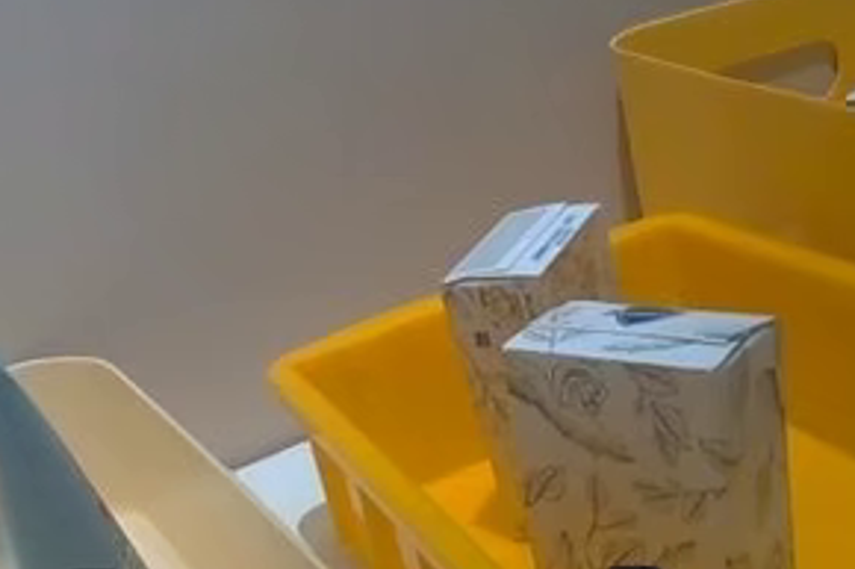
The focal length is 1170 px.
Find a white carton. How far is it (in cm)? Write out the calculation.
Position in the image: (644, 411)
Edge pixels: (524, 494), (786, 474)
Size in the image = sqrt((786 - 524)**2 + (494 - 474)**2) = 263 px
Real size ~ 6.7 cm
Depth = focal length * real size / size in the image = 1170 * 6.7 / 263 = 29.8 cm
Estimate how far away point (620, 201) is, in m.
0.55
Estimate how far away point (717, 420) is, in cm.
26.5
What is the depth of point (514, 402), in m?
0.31
